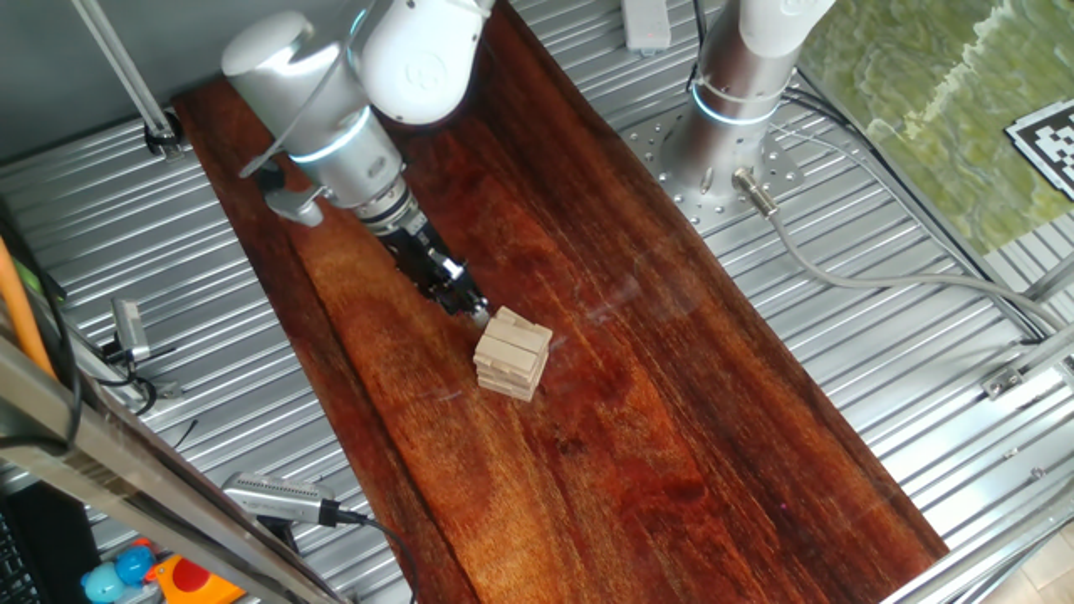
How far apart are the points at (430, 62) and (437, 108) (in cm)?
4.2
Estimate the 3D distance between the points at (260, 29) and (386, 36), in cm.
14.0
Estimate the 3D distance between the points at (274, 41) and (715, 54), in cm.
56.5
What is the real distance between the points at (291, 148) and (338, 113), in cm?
6.5
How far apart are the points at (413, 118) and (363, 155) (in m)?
0.137
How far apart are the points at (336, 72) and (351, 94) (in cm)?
5.6
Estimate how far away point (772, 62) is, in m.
0.980
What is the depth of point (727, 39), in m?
0.978
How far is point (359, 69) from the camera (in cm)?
69.4
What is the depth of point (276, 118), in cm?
77.2
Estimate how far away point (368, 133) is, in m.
0.819
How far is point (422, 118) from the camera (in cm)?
70.5
